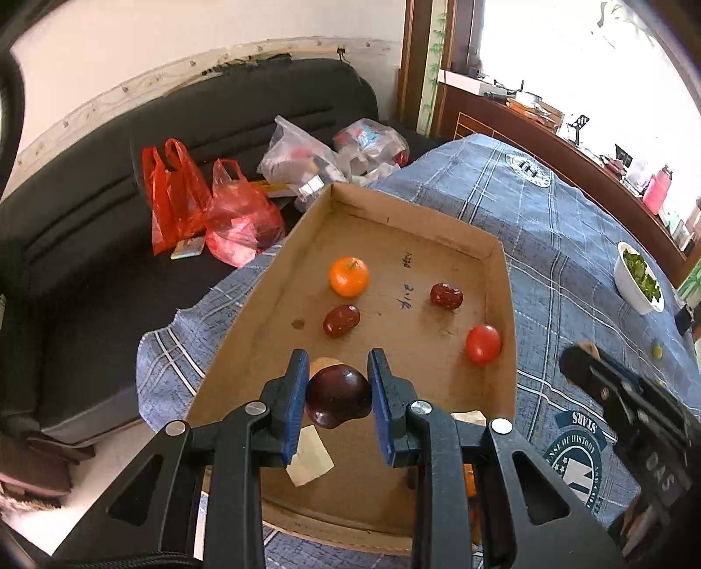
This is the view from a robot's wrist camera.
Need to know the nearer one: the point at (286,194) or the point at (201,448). The point at (201,448).
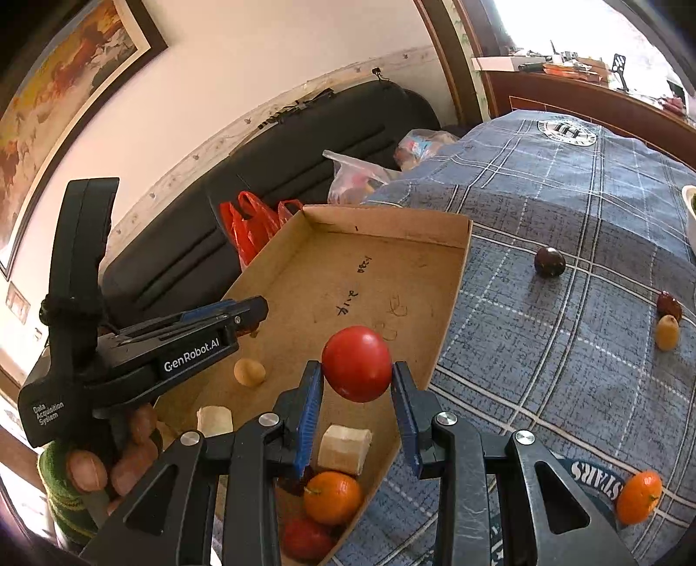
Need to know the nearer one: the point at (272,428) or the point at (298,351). The point at (272,428).
